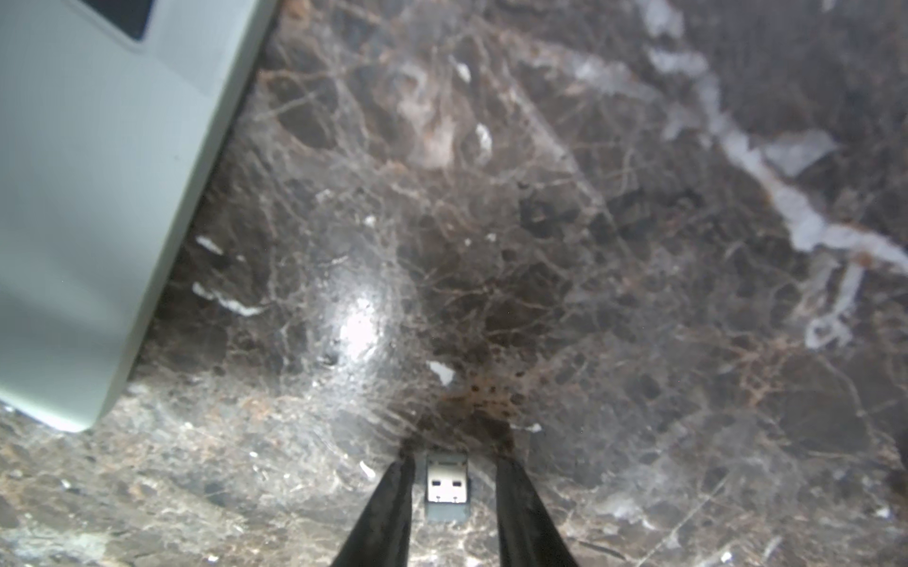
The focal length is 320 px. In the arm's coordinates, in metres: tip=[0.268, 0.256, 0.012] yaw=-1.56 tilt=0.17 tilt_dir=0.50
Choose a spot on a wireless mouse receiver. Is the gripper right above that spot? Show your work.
Wireless mouse receiver: at (445, 486)
Spot straight below the gripper: (451, 473)
Error right in the image ≈ -0.002 m
Error up in the image ≈ -0.004 m
Image right, in the arm's axes = (cos(yaw), sin(yaw)) = (cos(-1.56), sin(-1.56)) = (0.011, -1.000)
Image up, in the arm's axes = (-sin(yaw), cos(yaw)) = (1.000, 0.011)
Move = error right × image right + error up × image up = -0.002 × (0.011, -1.000) + (-0.004) × (1.000, 0.011) = (-0.004, 0.002) m
Goal = tip + move = (0.268, 0.256) + (-0.004, 0.002) = (0.264, 0.258) m
Length of the move = √((-0.004)² + 0.002²) = 0.004 m
Lined up (within 0.02 m)? 0.004 < 0.02, so yes
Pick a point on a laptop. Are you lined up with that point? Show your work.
Laptop: at (98, 195)
Spot straight below the gripper: (451, 473)
Error right in the image ≈ -0.073 m
Error up in the image ≈ 0.075 m
Image right, in the arm's axes = (cos(yaw), sin(yaw)) = (cos(-1.56), sin(-1.56)) = (0.011, -1.000)
Image up, in the arm's axes = (-sin(yaw), cos(yaw)) = (1.000, 0.011)
Move = error right × image right + error up × image up = -0.073 × (0.011, -1.000) + 0.075 × (1.000, 0.011) = (0.074, 0.074) m
Goal = tip + move = (0.268, 0.256) + (0.074, 0.074) = (0.342, 0.330) m
Length of the move = √(0.074² + 0.074²) = 0.105 m
Lined up (within 0.02 m)? 0.105 ≥ 0.02, so no
